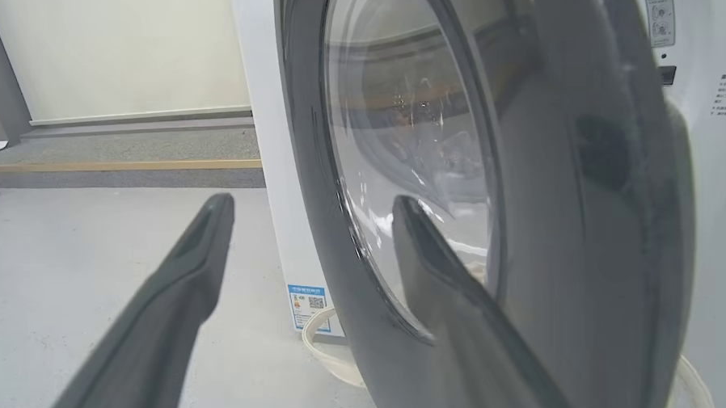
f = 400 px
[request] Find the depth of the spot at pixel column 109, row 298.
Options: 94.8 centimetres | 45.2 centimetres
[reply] 94.8 centimetres
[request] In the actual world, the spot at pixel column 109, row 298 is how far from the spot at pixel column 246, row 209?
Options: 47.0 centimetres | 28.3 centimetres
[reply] 47.0 centimetres
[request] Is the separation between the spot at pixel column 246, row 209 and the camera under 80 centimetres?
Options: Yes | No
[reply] No
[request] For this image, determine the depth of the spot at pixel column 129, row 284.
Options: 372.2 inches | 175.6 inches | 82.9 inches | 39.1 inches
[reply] 39.1 inches
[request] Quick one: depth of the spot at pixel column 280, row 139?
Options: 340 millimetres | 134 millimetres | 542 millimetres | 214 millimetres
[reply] 542 millimetres
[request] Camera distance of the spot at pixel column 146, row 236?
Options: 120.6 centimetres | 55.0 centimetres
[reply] 120.6 centimetres
